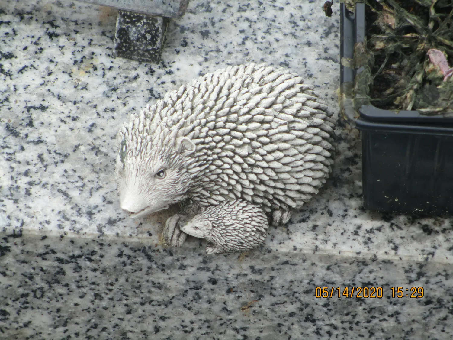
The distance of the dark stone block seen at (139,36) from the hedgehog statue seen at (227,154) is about nineteen centimetres.
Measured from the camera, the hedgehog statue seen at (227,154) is fifty-six centimetres away.
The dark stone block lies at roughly sixty-nine centimetres from the camera.
